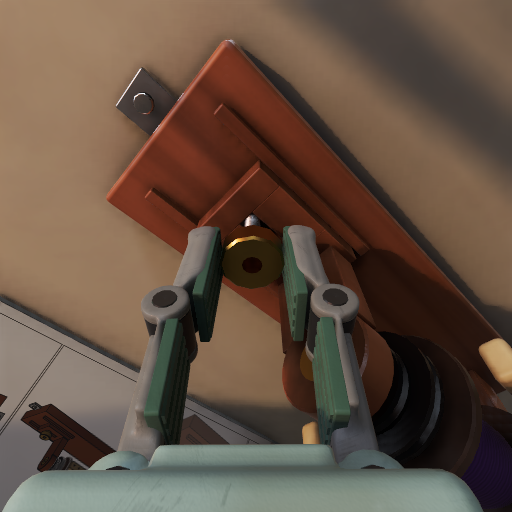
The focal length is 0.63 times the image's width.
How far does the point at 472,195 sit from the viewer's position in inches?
7.67

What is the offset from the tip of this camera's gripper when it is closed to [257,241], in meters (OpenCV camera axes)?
(0.002, -0.011, -0.004)

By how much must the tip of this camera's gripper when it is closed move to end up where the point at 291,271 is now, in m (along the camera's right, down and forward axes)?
(0.014, 0.000, -0.019)

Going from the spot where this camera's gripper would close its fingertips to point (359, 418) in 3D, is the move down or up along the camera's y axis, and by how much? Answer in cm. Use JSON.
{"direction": "down", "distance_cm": 3.3}

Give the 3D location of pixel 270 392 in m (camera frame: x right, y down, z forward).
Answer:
(0.014, 0.128, 0.308)

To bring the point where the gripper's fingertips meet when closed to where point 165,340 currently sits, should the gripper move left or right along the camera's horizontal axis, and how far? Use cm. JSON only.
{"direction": "left", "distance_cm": 2.3}

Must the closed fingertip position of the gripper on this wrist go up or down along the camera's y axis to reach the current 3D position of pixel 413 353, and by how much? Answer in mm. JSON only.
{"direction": "down", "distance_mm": 36}

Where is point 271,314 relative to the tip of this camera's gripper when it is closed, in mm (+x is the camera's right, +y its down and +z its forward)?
(12, 34, 84)

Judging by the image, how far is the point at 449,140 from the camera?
177 millimetres

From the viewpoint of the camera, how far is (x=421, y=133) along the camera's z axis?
0.574 feet

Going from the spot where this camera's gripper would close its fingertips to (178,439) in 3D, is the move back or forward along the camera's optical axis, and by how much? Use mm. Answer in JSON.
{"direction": "back", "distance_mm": 49}

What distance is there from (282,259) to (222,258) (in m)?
0.025

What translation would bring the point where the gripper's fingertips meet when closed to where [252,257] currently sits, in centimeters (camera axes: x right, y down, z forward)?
(0.0, -0.5, 1.5)

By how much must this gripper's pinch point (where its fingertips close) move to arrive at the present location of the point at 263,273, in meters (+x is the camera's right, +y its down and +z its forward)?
(0.005, 0.002, 0.005)

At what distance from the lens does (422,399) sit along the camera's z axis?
125 millimetres

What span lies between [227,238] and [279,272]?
0.027 m

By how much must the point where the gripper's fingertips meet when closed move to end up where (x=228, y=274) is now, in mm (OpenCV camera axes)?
(-10, 3, 5)

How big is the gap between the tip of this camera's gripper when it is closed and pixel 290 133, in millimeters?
68

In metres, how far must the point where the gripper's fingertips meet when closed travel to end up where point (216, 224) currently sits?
0.042

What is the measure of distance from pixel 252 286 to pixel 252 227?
27 mm
